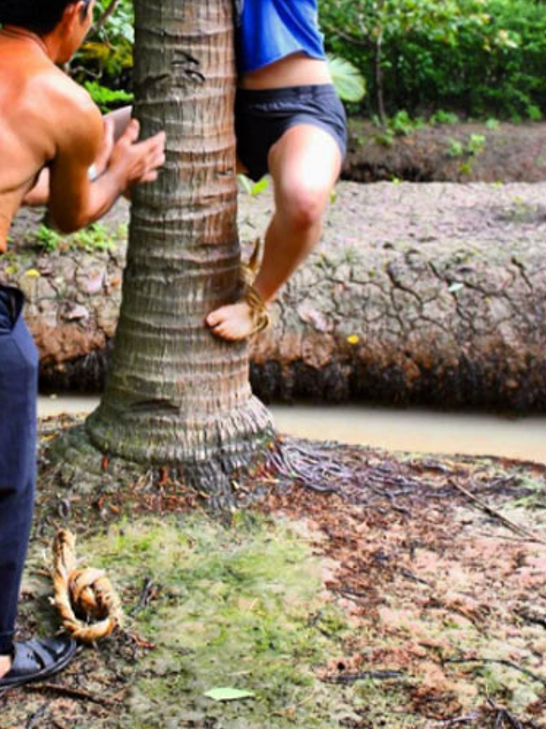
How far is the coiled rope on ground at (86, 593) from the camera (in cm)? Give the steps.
Opposite edges: (60, 528), (97, 641)
True span ≈ 36.4 cm
Span in pixels = √((97 − 60)² + (641 − 528)²) = 119 px
Focal length ≈ 1070 px
Depth = focal length × true span / span in pixels = 1070 × 36.4 / 119 = 327.3 cm
